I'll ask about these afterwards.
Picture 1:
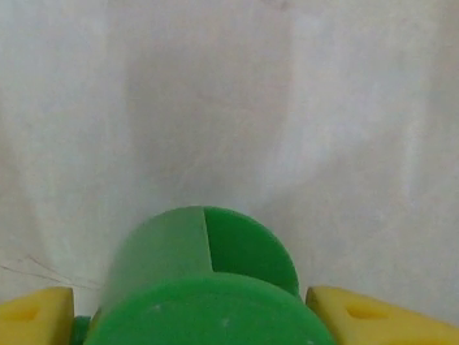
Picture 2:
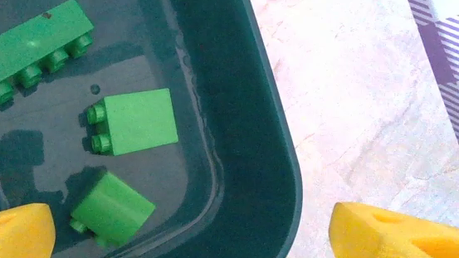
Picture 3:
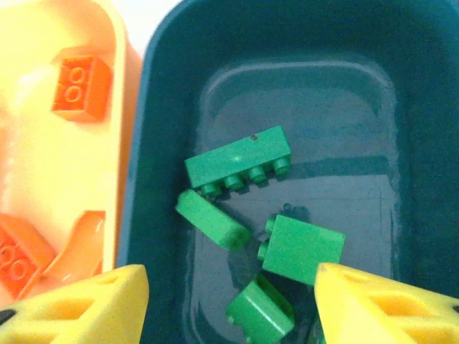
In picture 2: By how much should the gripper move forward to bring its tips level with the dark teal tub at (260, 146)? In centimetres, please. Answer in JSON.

{"value_cm": 9.7}

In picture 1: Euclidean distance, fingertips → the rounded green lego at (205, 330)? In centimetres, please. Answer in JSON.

{"value_cm": 2.7}

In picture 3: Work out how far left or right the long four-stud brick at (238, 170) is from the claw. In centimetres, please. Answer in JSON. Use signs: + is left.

{"left_cm": -0.5}

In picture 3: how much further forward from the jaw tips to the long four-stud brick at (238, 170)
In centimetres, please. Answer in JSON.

{"value_cm": 8.5}

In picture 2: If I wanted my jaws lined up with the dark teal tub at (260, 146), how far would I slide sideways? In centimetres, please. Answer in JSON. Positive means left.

{"left_cm": -4.3}

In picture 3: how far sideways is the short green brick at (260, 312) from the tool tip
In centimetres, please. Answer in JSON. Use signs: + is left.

{"left_cm": -1.7}

